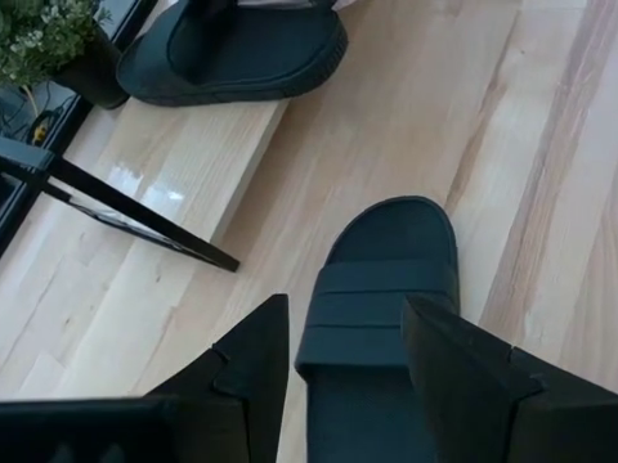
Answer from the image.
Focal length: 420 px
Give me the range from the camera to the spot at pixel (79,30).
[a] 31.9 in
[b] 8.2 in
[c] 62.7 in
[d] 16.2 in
d
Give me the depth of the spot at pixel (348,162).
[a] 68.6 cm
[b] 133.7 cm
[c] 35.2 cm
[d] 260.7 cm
c
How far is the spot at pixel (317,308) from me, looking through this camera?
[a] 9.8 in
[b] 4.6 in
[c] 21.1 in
a
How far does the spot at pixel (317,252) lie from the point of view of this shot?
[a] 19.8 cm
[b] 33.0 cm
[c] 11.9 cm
b
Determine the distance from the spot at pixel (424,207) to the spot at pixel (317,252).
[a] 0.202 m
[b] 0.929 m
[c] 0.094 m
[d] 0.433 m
c
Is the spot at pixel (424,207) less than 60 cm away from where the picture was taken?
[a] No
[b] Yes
b
